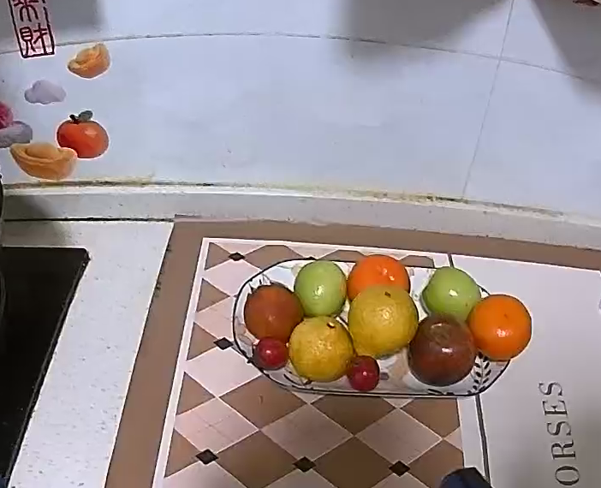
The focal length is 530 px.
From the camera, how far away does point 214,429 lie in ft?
1.419

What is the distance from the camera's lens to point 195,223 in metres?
0.624

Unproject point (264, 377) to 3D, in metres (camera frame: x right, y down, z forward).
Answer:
(-0.033, 0.123, 0.474)

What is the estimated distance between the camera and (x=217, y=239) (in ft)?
1.983

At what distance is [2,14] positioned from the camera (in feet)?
1.448

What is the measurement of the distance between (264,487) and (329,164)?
1.158 ft

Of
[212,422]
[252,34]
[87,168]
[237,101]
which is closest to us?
[212,422]

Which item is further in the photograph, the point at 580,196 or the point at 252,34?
the point at 580,196

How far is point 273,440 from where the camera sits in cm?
42.9

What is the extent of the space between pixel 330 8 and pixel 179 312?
33.7cm

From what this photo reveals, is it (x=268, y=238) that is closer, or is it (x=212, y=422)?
(x=212, y=422)

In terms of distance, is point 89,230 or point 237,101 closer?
point 237,101

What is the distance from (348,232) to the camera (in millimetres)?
626

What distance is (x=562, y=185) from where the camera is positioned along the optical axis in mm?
594

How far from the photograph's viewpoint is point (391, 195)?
0.616m

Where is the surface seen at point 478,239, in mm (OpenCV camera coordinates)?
(224, -11, 638)

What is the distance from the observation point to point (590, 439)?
0.444 m

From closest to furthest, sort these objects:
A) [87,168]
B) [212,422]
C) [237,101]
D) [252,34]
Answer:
[212,422]
[252,34]
[237,101]
[87,168]

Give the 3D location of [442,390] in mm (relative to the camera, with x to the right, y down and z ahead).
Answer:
(133, 130, 458)

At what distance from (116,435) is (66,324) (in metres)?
0.147

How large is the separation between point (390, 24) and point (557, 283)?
1.181 ft

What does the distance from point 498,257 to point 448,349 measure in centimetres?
22.6

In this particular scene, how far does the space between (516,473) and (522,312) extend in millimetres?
147
